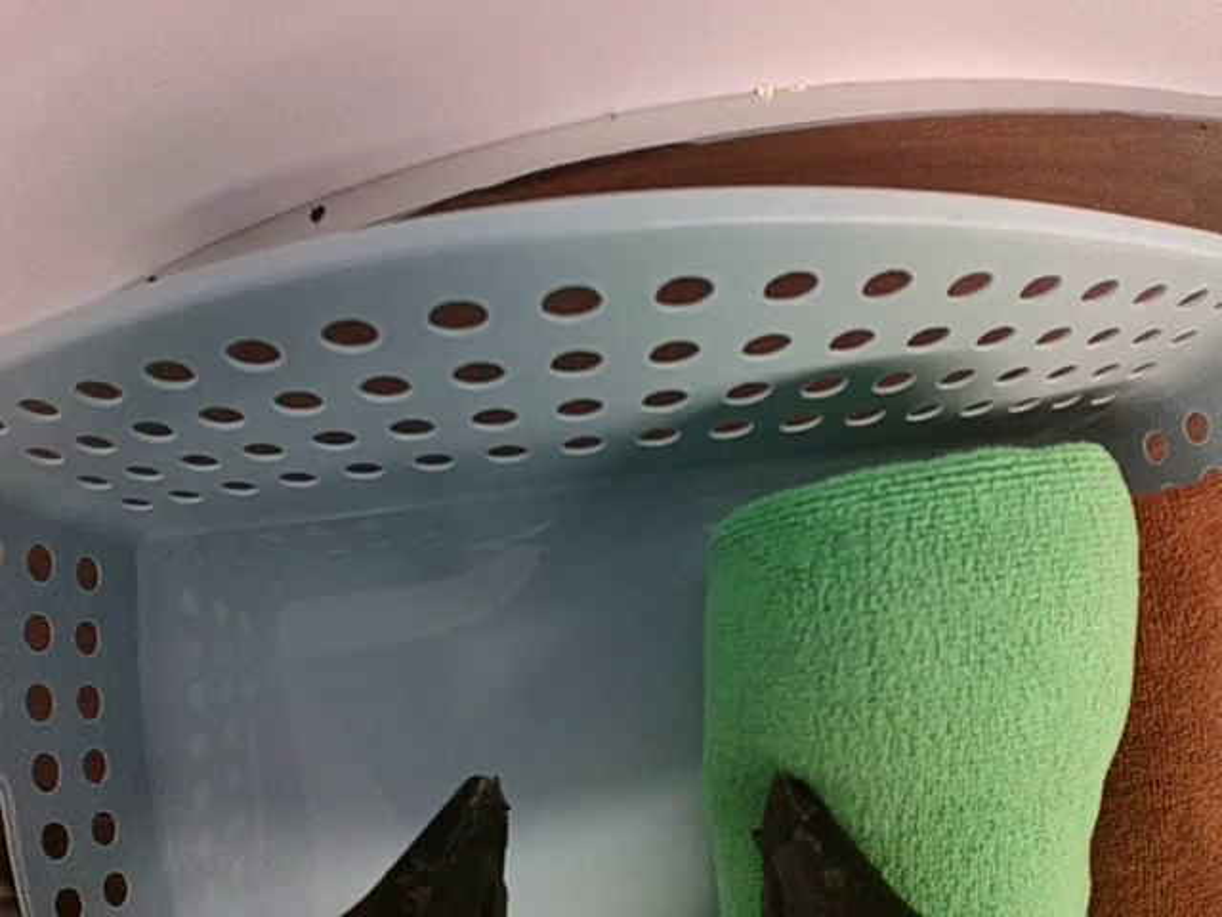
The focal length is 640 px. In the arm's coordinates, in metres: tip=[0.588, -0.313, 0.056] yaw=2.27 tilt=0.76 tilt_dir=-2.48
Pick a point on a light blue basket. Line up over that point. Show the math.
Light blue basket: at (363, 501)
Spot straight below the gripper: (627, 783)
Offset right in the picture ≈ -0.058 m
Offset up in the picture ≈ 0.058 m
Picture right, in the arm's axes = (cos(yaw), sin(yaw)) = (cos(2.27), sin(2.27)) = (-0.644, 0.765)
Picture up, in the arm's axes = (-sin(yaw), cos(yaw)) = (-0.765, -0.644)
Move = offset right × picture right + offset up × picture up = -0.058 × (-0.644, 0.765) + 0.058 × (-0.765, -0.644) = (-0.007, -0.082) m
Target = tip + move = (0.588, -0.313) + (-0.007, -0.082) = (0.581, -0.395) m
Distance to move = √((-0.007)² + (-0.082)²) = 0.082 m
Lined up before moving (within 0.02 m)? 0.082 ≥ 0.02, so no
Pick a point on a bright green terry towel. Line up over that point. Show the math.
Bright green terry towel: at (923, 625)
Spot straight below the gripper: (627, 783)
Offset right in the picture ≈ 0.038 m
Offset up in the picture ≈ 0.027 m
Picture right, in the arm's axes = (cos(yaw), sin(yaw)) = (cos(2.27), sin(2.27)) = (-0.644, 0.765)
Picture up, in the arm's axes = (-sin(yaw), cos(yaw)) = (-0.765, -0.644)
Move = offset right × picture right + offset up × picture up = 0.038 × (-0.644, 0.765) + 0.027 × (-0.765, -0.644) = (-0.045, 0.012) m
Target = tip + move = (0.588, -0.313) + (-0.045, 0.012) = (0.543, -0.301) m
Distance to move = √((-0.045)² + 0.012²) = 0.047 m
Lined up before moving (within 0.02 m)? 0.047 ≥ 0.02, so no
